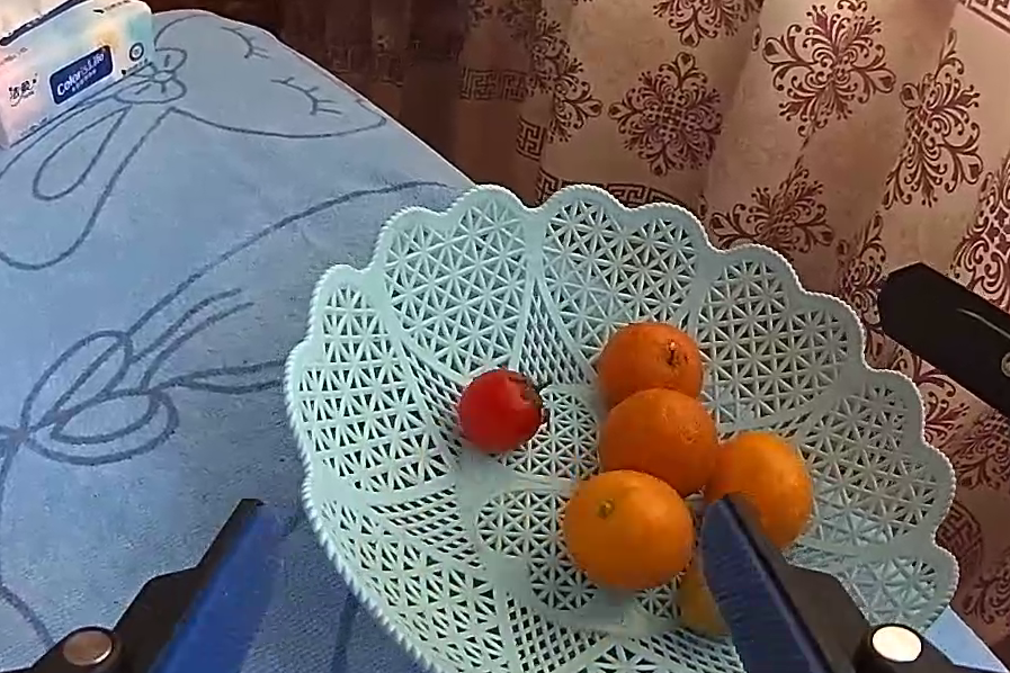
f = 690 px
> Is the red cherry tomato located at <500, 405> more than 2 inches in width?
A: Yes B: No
B
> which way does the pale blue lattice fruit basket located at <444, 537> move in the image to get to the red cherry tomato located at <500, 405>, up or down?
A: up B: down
A
